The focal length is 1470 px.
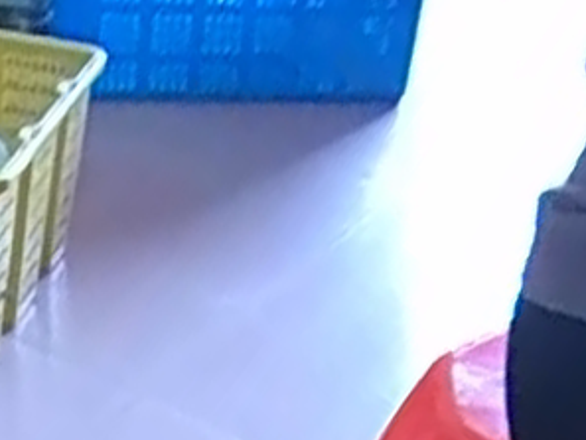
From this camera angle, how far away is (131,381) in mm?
1682

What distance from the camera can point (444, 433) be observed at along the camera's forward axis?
2.474 ft

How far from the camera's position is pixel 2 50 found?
5.574ft

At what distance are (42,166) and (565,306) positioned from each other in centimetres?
105.3

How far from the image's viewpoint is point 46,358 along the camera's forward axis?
1.652m

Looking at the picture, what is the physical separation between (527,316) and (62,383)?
1097 millimetres

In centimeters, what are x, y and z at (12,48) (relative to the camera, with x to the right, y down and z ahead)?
(-32.4, -19.9, 168.9)

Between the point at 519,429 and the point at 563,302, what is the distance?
3.20 inches

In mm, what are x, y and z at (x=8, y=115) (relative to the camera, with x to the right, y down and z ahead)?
(-330, -122, 1692)

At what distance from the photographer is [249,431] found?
1.484 meters

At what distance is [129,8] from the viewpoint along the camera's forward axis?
6.890ft

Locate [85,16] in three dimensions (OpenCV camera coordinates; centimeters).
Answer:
(-30.2, -29.7, 213.7)

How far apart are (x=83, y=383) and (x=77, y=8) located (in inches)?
27.14

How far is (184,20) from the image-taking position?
2.127 metres

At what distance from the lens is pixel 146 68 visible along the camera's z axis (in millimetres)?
2100

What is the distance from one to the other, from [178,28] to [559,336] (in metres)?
1.576

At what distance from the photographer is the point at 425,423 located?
2.545 ft

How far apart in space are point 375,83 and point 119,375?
1.976ft
